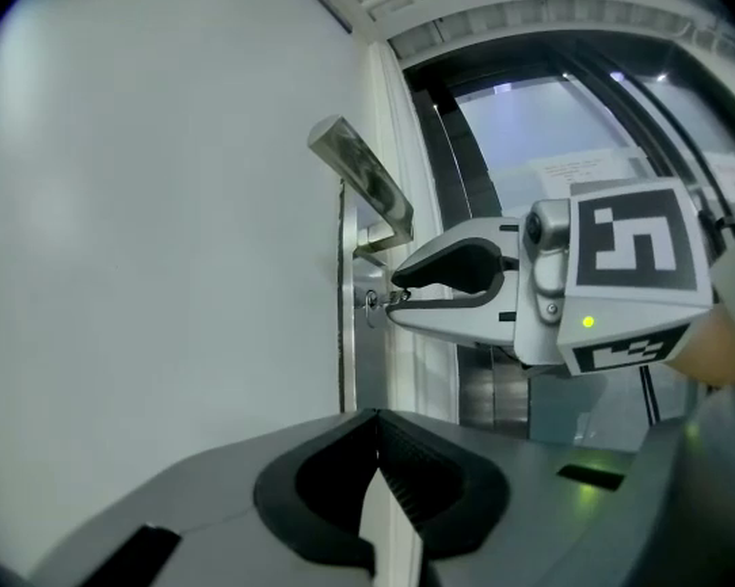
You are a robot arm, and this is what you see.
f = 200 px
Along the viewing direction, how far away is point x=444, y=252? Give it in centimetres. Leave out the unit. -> 15.4
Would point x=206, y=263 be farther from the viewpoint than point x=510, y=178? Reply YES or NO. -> NO
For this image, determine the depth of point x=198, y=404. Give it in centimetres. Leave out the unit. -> 7.4
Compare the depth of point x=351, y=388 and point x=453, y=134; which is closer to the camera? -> point x=351, y=388
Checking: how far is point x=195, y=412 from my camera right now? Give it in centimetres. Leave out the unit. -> 7.2
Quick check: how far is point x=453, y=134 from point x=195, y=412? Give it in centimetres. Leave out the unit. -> 106.2
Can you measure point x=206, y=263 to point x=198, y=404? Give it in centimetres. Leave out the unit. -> 7.1
